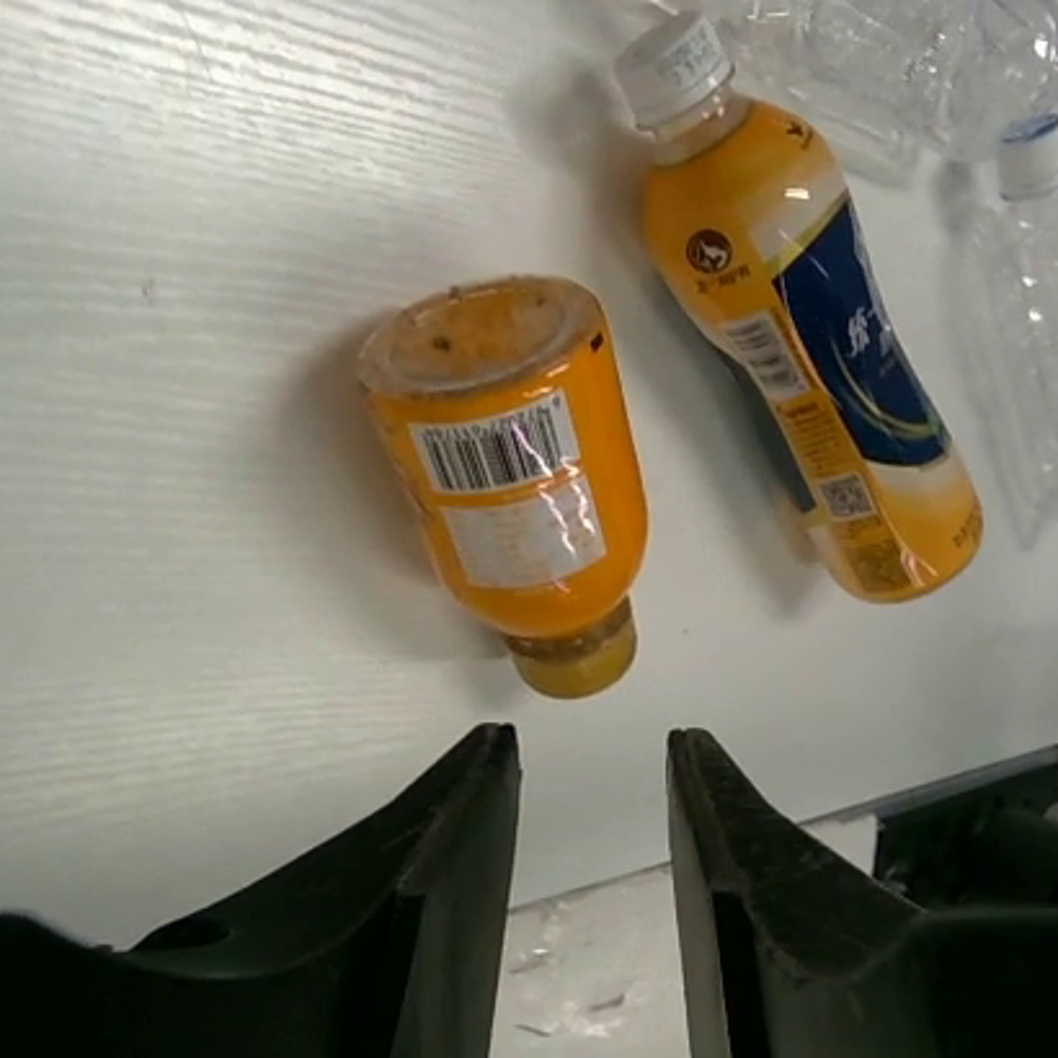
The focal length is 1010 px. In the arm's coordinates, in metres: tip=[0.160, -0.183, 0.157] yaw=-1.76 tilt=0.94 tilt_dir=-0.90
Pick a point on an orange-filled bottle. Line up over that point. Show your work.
Orange-filled bottle: pixel (494, 388)
Spot straight below the gripper: (214, 598)
Gap right in the image ~ 0.044 m
Gap up in the image ~ 0.052 m
Image right, in the arm's axes = (cos(yaw), sin(yaw)) = (cos(-1.76), sin(-1.76)) = (-0.188, -0.982)
Image up, in the arm's axes = (-sin(yaw), cos(yaw)) = (0.982, -0.188)
Move = gap right * image right + gap up * image up = 0.044 * (-0.188, -0.982) + 0.052 * (0.982, -0.188) = (0.043, -0.053) m
New position = tip + move = (0.160, -0.183) + (0.043, -0.053) = (0.203, -0.236) m
Length of the move = sqrt(0.043**2 + (-0.053)**2) = 0.068 m
Lined up already (within 0.02 m)? 0.068 >= 0.02, so no
